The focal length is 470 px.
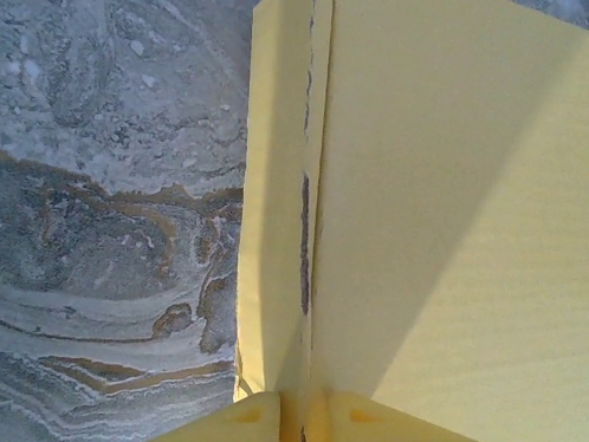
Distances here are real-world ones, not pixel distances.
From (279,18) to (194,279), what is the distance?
61mm

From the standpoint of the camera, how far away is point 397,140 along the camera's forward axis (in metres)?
0.093

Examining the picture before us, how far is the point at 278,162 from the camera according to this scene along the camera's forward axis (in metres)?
0.097

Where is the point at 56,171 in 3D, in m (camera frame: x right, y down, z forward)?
(-0.048, -0.010, 0.094)

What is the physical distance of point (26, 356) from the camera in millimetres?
94

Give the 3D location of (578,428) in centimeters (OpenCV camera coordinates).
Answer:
(8.4, 6.1, 13.2)

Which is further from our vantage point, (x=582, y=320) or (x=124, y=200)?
(x=582, y=320)

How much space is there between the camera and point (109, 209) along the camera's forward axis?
99 millimetres

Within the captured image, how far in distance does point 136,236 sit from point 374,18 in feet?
0.217

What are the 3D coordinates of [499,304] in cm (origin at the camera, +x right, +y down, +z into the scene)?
(4.9, 2.0, 11.0)

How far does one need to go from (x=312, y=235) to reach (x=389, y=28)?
0.042 meters

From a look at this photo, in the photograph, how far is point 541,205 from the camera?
0.113 metres

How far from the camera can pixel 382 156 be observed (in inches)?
3.60

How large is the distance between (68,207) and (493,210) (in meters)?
0.093

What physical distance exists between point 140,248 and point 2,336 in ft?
0.105

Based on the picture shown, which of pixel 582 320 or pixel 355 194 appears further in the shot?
pixel 582 320

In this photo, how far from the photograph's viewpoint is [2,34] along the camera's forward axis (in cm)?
8.9

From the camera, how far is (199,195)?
0.108 meters

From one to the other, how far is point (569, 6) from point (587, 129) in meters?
0.066

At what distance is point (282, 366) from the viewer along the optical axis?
0.092m

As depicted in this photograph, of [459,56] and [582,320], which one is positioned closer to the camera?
[459,56]
